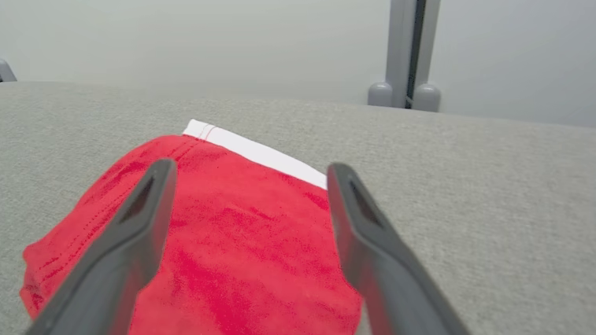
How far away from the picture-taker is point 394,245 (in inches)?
3.28

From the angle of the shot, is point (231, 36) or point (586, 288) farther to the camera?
point (231, 36)

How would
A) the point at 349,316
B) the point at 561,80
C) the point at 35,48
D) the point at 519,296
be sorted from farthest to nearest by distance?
the point at 35,48, the point at 561,80, the point at 519,296, the point at 349,316

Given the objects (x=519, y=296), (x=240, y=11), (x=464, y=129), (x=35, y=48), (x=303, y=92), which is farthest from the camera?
(x=35, y=48)

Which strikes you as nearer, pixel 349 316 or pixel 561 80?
pixel 349 316

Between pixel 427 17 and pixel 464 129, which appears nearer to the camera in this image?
pixel 464 129

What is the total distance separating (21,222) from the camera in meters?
0.254

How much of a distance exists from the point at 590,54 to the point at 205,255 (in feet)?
1.885

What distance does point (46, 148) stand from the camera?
0.331m

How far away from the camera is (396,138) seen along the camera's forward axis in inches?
12.52

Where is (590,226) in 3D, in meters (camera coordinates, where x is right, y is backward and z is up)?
(0.165, -0.234, -0.033)

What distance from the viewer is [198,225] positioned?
0.615 feet

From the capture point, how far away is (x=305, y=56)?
0.641 metres

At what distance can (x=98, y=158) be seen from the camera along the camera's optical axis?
1.019ft

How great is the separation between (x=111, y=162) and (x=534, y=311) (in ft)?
0.969

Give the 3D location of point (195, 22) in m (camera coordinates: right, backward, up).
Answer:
(-0.184, -0.663, 0.262)

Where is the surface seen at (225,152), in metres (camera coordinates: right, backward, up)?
(-0.044, -0.227, 0.009)

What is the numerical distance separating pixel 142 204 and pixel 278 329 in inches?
3.80

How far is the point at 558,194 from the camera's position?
0.257 metres

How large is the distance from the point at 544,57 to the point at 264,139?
0.440 metres

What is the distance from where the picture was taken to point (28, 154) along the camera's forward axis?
0.324 meters

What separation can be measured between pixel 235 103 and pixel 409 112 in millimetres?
169

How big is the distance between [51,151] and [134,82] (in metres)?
0.530
